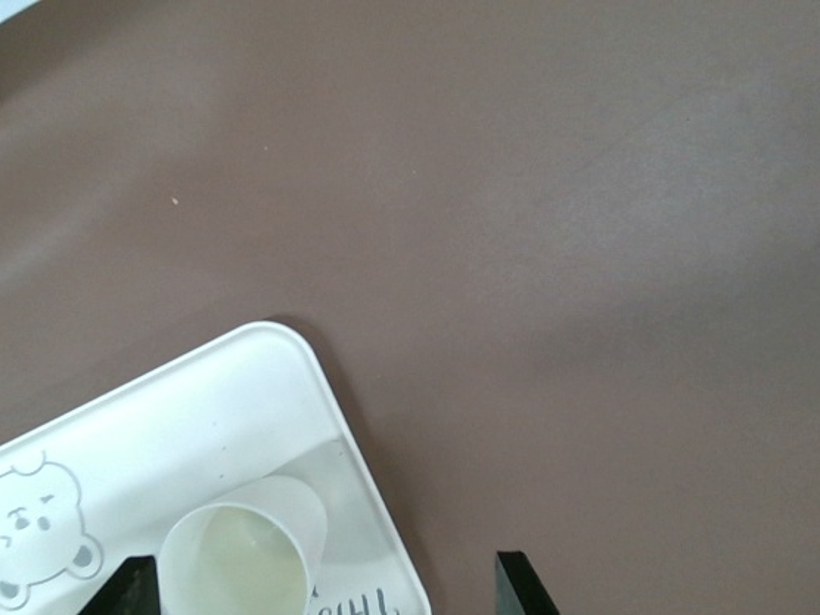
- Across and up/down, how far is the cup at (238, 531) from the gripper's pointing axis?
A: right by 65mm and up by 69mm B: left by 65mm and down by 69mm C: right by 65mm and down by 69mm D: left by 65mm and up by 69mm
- B
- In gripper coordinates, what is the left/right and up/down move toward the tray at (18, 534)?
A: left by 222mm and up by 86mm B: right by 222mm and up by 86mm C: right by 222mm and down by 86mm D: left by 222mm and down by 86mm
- D
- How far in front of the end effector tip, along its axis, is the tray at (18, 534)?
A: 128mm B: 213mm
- B
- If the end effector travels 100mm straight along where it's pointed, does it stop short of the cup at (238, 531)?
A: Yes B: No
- A
